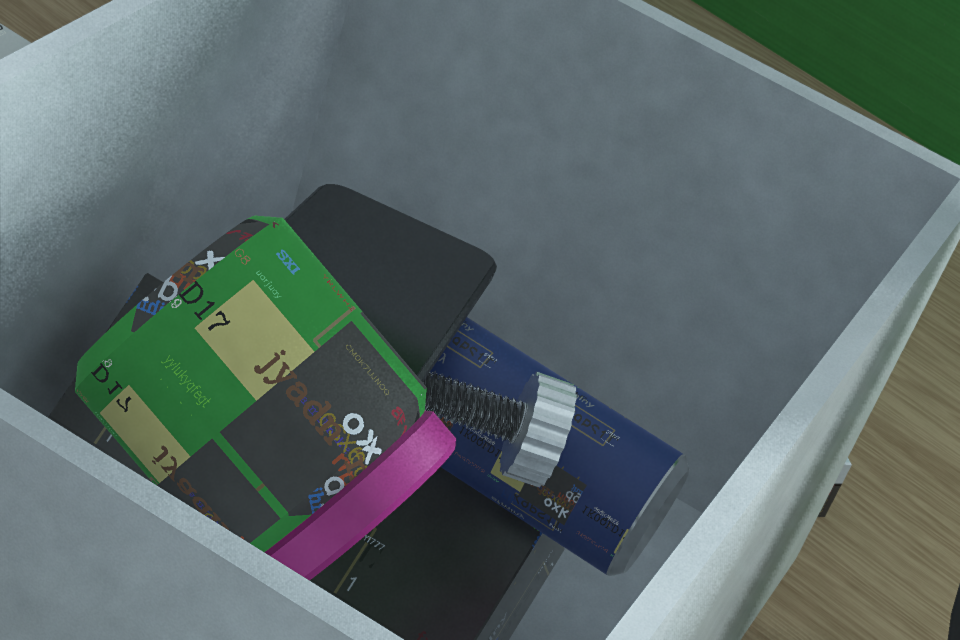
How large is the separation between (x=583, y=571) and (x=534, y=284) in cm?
13.6

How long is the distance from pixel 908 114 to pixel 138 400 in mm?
816

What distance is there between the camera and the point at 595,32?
0.91 meters

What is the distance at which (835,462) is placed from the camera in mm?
902

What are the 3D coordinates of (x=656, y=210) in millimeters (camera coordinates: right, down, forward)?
(77, -48, 934)

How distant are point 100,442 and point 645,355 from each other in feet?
0.86

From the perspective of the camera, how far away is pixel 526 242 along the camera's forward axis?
3.198 ft

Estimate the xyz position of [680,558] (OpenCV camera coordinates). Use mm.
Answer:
(60, 71, 632)

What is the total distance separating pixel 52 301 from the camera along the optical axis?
0.85 m

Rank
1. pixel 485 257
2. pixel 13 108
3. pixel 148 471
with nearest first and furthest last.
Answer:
pixel 148 471
pixel 13 108
pixel 485 257

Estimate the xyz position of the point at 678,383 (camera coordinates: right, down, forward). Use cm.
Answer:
(9.0, 2.9, 96.9)

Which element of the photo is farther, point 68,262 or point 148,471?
point 68,262

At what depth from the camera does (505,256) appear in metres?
0.98

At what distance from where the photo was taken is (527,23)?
92.3cm

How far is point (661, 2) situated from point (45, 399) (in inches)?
24.91

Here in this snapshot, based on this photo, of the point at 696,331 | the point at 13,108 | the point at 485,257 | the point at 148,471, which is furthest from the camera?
the point at 696,331

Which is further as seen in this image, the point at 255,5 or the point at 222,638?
the point at 255,5

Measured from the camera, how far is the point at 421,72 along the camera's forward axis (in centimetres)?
96.1

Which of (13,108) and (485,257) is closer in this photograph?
(13,108)

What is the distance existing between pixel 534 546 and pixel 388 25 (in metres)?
0.27

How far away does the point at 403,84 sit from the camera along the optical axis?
3.178 ft

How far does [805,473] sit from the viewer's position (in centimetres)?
79.1

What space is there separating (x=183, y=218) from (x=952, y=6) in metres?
0.58
